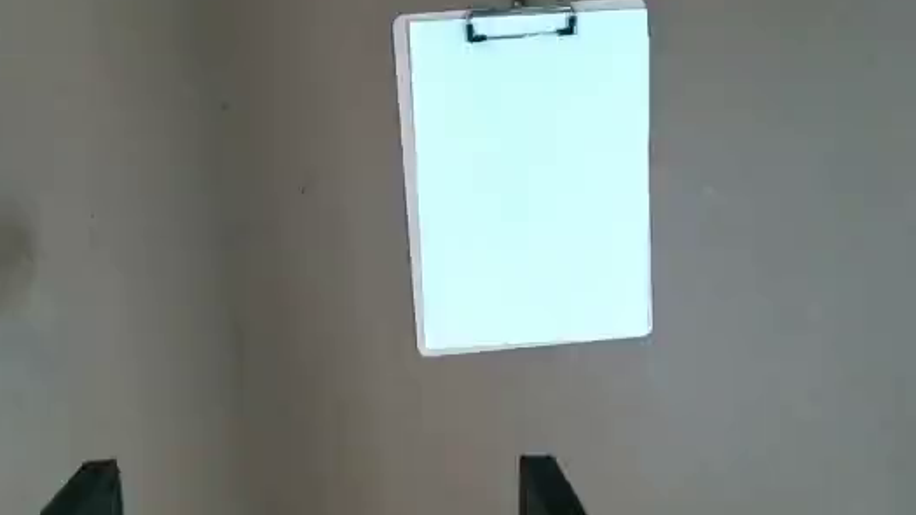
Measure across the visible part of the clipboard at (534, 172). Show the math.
Physical size ≈ 22.0 cm
Endpoints: (406, 182), (648, 164)
Size in the image = √((648 − 406)² + (182 − 164)²) = 243 px
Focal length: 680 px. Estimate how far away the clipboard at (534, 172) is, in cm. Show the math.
Distance from the camera = focal length × physical size / size in the image = 680 × 22.0 / 243 = 61.6 cm
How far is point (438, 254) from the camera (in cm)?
61.8
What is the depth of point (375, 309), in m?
0.624
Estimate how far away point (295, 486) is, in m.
0.645
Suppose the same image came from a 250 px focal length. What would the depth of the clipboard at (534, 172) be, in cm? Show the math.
Distance from the camera = focal length × physical size / size in the image = 250 × 22.0 / 243 = 22.6 cm
